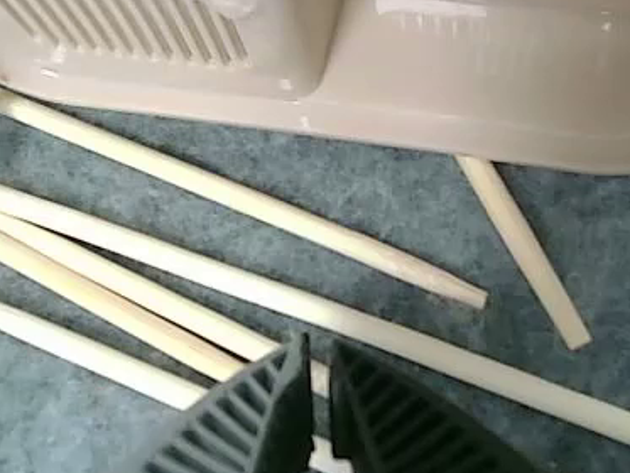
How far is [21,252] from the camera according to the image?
181mm

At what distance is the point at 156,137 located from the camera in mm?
186

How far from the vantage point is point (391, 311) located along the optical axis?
161 millimetres

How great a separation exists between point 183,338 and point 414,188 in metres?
0.060

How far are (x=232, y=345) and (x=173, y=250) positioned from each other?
0.083 ft

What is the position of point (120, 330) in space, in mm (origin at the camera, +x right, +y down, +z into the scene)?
(-43, 21, 175)

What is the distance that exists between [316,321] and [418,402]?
0.169 ft

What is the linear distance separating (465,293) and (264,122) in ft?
0.193

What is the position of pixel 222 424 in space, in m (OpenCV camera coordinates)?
(-0.012, 0.025, 0.105)

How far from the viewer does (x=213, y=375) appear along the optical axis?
165mm

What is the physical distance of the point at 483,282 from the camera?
15.9 cm

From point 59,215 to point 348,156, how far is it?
0.220 feet

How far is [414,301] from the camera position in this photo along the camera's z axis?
0.161 m

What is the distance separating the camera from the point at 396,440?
0.104m

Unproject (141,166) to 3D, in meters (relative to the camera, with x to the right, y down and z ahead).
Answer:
(-0.040, -0.016, 0.181)

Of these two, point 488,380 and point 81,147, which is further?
point 81,147

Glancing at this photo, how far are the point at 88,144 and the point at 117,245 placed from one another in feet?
0.091

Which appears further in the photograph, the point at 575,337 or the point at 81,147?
the point at 81,147

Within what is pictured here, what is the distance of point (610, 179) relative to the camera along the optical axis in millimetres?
160

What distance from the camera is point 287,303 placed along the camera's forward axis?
163 mm
